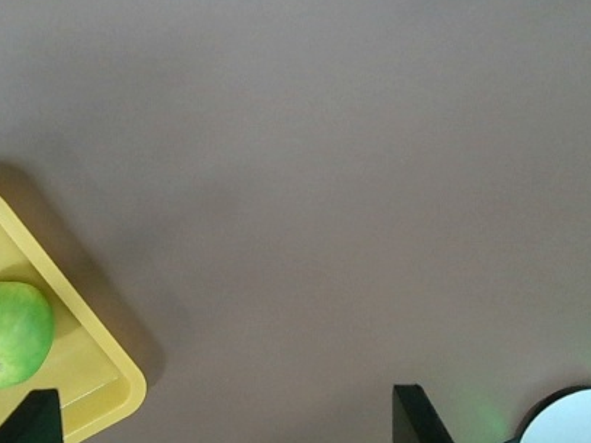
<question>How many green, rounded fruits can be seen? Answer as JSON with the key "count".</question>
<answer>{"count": 1}</answer>
<question>Can you tell if pixel (48, 193) is more than 30 cm away from the camera? Return a boolean.</question>
<answer>True</answer>
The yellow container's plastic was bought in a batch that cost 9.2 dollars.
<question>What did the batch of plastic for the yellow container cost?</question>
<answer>The batch of plastic cost 9.2 dollars.</answer>
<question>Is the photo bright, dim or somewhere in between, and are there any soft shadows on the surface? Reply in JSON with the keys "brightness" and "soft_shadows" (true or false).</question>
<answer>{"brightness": "in between", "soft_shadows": true}</answer>
<question>Please tell me the depth of the apple at (0, 334) as seen from the camera. Answer in centimetres. Leave out the unit.</question>
<answer>41.4</answer>
<question>How far off is pixel (92, 294) from whoever took this picture (centimetres)? Leave out the unit.</question>
<answer>49.4</answer>
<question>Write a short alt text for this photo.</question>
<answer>A green, rounded fruit sits in a yellow tray at the left edge of a plain grey surface.</answer>
<question>In this picture, how far from the camera is pixel (443, 320) (centimetres)? Leave out the unit.</question>
<answer>59.5</answer>
